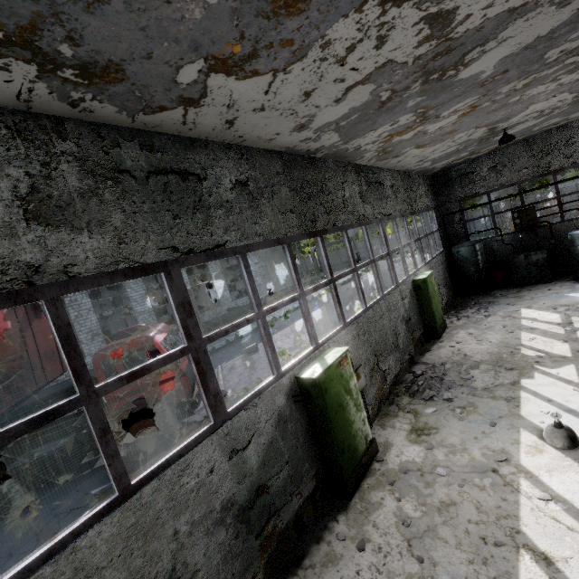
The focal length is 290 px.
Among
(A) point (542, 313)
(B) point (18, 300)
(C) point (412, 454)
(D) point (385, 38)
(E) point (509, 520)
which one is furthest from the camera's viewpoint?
(A) point (542, 313)

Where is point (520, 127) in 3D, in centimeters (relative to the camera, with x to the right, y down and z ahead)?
(866, -609, 1085)

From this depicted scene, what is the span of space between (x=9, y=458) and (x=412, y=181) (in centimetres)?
1785

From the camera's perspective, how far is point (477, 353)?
30.8ft

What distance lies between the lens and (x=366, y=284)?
2948 centimetres

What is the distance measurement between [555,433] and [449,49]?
6.74 meters

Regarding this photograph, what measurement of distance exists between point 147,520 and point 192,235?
3585mm

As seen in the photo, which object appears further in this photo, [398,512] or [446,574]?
[398,512]

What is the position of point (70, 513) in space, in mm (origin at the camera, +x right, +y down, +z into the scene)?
(-5746, 5864, 7582)

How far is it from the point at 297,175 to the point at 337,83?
7.89 ft

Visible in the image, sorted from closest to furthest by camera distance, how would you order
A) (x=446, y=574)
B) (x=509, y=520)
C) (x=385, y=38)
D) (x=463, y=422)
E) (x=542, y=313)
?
(x=385, y=38) → (x=446, y=574) → (x=509, y=520) → (x=463, y=422) → (x=542, y=313)

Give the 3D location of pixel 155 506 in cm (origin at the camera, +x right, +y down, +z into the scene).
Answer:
(-157, 253, 338)

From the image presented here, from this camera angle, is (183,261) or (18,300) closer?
(18,300)

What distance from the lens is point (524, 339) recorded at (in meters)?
9.38

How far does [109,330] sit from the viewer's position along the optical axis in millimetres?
36688

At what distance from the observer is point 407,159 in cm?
1071

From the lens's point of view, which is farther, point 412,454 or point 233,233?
point 412,454

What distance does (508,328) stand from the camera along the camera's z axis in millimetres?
10445

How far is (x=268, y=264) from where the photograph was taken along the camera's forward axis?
39531 millimetres

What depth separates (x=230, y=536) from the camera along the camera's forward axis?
403 cm

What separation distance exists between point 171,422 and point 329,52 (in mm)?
9812

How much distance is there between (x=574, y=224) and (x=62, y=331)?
758 inches

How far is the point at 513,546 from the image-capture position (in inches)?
157
